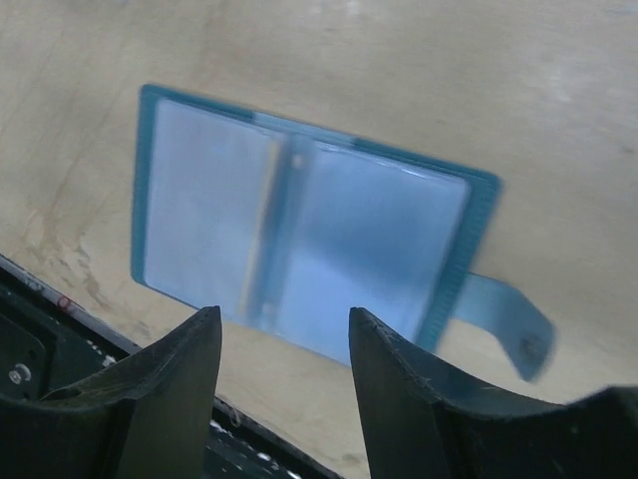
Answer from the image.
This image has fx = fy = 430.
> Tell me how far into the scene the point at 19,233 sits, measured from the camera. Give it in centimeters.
24.8cm.
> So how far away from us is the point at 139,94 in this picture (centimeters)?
19.5cm.
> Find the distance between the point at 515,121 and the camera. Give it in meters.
0.157m.
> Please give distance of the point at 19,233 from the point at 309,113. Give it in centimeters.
19.7cm.
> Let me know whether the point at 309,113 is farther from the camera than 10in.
No.
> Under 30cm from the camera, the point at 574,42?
Yes.
